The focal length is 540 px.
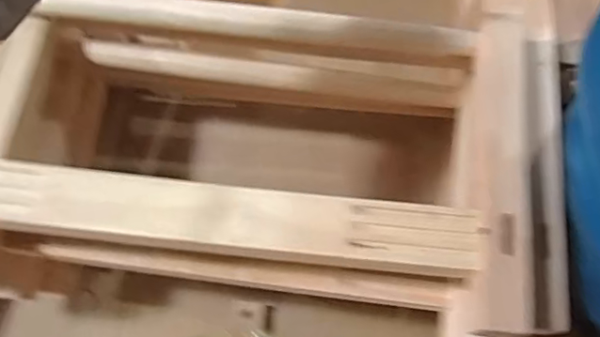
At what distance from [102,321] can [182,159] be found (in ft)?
0.623

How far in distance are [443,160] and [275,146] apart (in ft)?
0.618

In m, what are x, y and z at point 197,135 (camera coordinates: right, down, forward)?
(-0.116, -0.038, 0.623)

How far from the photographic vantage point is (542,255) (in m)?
0.390

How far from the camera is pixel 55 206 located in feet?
1.267

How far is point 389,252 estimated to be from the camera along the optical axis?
361 mm

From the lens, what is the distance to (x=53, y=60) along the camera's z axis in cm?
49.0

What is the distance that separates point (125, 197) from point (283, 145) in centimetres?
25.6

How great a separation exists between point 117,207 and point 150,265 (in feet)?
0.244

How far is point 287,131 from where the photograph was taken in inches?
24.30

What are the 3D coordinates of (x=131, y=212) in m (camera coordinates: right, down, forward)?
(-0.116, 0.031, 0.377)

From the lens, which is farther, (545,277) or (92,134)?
(92,134)

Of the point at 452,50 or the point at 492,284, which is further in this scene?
the point at 452,50

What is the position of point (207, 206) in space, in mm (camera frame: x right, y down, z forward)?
(-64, 27, 377)

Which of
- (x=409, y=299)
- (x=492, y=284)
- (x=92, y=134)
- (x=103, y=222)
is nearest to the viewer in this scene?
(x=492, y=284)

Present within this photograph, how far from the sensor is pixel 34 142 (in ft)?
1.616

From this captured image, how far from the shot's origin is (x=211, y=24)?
43.1 centimetres

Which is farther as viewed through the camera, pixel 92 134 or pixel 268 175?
pixel 268 175

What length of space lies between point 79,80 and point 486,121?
1.215 feet

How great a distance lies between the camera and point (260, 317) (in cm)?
53.7

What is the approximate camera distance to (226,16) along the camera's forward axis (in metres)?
0.430

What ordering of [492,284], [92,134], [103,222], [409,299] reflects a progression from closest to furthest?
[492,284] < [103,222] < [409,299] < [92,134]
